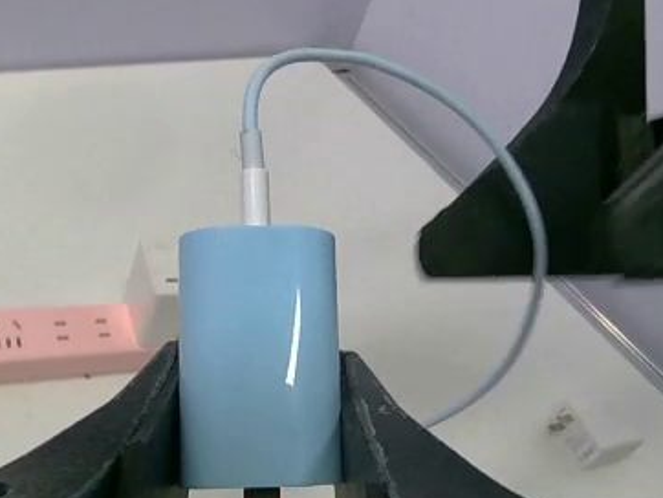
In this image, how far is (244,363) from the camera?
0.110 meters

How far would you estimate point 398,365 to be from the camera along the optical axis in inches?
24.26

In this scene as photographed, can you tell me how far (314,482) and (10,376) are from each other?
440 millimetres

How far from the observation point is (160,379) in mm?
118

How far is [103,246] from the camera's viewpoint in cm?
58.9

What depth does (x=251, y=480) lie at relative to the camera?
0.084m

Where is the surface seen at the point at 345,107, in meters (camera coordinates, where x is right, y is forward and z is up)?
(0.016, 0.916, 0.178)

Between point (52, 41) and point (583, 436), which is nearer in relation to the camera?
point (583, 436)

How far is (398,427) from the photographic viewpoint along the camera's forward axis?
0.101 metres

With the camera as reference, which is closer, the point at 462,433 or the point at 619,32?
the point at 619,32

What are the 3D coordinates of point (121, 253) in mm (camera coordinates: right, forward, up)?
(-175, 592, -4)

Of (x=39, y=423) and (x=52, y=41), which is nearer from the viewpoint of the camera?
(x=39, y=423)

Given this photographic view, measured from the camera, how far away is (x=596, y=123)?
0.217 metres

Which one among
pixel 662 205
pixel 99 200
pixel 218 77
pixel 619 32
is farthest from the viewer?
pixel 218 77

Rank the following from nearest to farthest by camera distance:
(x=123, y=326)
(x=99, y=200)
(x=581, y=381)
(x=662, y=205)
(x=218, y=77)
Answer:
(x=662, y=205), (x=123, y=326), (x=99, y=200), (x=581, y=381), (x=218, y=77)

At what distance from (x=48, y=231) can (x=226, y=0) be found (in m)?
0.390

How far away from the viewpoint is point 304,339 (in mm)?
114

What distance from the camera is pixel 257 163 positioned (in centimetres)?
14.0

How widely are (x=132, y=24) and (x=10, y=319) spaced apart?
420mm

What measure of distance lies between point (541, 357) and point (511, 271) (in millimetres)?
524

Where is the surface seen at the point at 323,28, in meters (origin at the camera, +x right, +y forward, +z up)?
(-0.012, 0.974, 0.295)

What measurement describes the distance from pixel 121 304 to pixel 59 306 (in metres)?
0.053

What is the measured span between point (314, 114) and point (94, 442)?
2.637 ft
